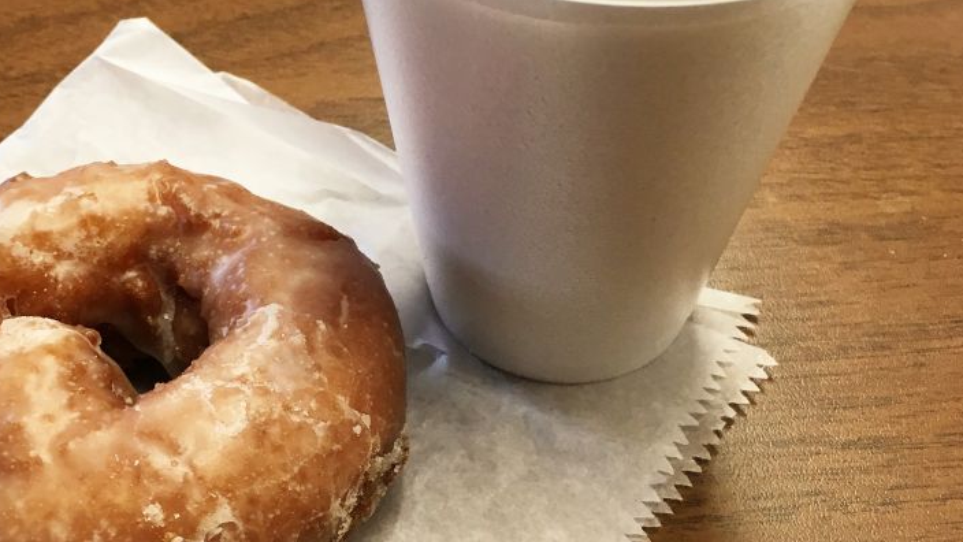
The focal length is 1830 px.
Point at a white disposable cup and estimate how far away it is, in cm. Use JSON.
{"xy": [577, 122], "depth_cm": 28.4}
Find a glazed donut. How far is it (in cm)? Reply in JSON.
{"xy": [104, 455], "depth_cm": 28.2}
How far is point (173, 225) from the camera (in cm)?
32.3
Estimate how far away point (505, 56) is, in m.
0.278
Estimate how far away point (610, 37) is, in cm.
26.7
